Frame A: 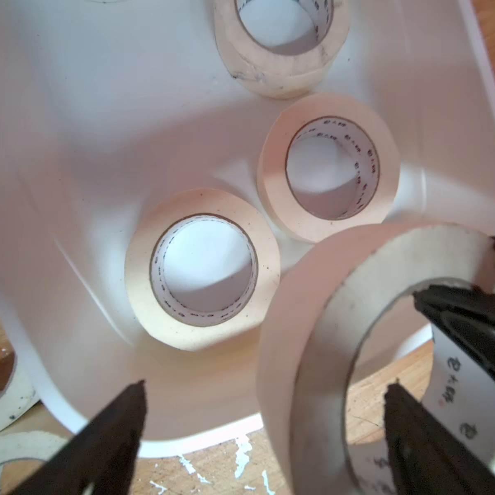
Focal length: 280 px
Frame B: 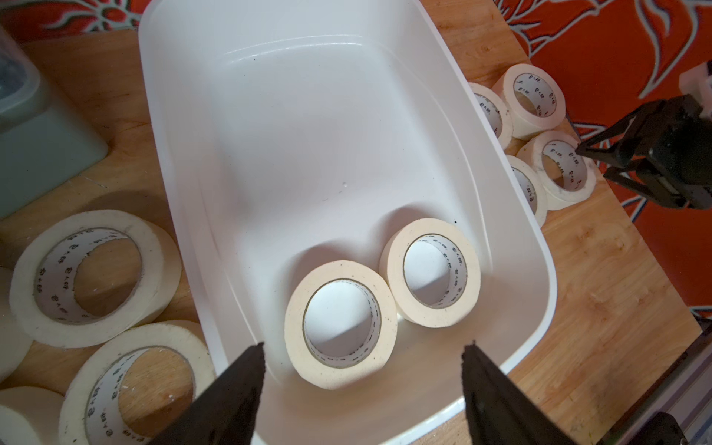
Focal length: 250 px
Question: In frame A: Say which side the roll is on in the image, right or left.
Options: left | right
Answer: right

